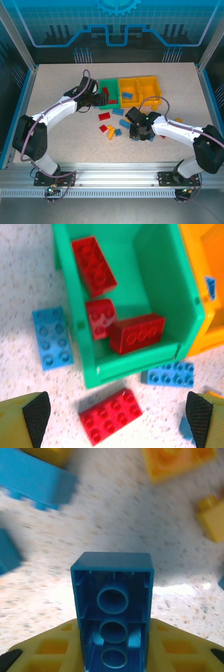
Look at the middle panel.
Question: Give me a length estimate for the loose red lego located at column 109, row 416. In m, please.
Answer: around 0.063 m

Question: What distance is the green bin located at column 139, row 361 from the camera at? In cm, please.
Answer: Estimated at 18.8 cm.

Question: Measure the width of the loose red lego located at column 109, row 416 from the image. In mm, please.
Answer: Around 34 mm across.

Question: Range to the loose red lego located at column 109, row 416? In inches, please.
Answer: Looks like 7.6 in.

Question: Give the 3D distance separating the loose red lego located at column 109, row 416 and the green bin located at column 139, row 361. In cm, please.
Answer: Roughly 6.6 cm in a straight line.

